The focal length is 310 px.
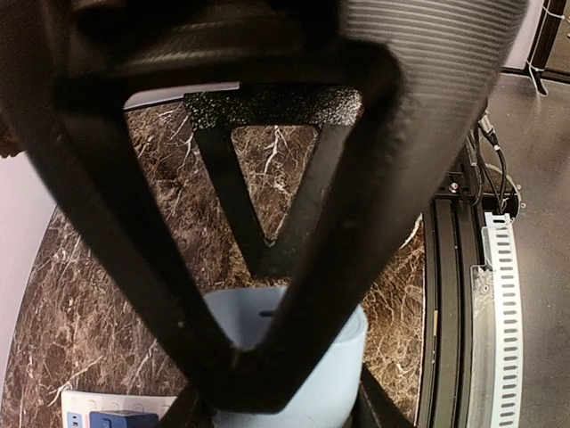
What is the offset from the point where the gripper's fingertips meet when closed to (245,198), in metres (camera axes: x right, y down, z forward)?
(-0.015, -0.060, 0.022)

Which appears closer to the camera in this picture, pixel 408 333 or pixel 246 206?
pixel 246 206

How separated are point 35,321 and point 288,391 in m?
0.616

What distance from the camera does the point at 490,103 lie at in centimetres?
41.7

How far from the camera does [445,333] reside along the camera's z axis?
289 mm

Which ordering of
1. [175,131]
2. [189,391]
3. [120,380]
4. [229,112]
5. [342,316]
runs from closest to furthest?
[342,316], [189,391], [229,112], [120,380], [175,131]

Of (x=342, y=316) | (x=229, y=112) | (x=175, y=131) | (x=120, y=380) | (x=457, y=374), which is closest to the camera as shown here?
(x=342, y=316)

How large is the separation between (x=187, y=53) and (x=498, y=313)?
1.267 ft

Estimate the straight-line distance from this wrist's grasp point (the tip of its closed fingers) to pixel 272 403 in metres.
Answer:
0.043

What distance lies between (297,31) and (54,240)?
664 millimetres

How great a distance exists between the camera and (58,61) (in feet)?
0.092

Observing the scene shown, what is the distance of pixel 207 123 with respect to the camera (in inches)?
4.33

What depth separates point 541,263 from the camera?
11.19 inches

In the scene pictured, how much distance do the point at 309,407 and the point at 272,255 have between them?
0.064m

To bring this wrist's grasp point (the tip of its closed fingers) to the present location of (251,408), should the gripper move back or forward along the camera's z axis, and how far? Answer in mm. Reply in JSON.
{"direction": "back", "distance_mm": 38}

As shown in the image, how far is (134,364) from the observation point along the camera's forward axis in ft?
1.161

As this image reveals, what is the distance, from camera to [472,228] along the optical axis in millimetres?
335

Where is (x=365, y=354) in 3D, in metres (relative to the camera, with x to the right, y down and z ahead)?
(0.097, 0.153, 0.303)

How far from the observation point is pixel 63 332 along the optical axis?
401 mm

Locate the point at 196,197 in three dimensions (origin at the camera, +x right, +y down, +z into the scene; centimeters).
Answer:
(-12.6, -2.7, 46.3)

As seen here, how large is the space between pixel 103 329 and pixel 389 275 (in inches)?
16.15

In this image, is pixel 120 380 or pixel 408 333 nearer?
pixel 408 333

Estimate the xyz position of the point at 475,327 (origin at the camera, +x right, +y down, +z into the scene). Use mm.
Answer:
(223, 127, 279)

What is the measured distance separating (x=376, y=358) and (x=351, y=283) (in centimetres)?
31.4

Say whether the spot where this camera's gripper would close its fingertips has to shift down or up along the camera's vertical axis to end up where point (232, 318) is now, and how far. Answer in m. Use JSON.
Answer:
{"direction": "up", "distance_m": 0.029}

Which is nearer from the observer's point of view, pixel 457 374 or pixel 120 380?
pixel 457 374

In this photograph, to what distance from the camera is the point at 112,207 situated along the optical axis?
0.037m
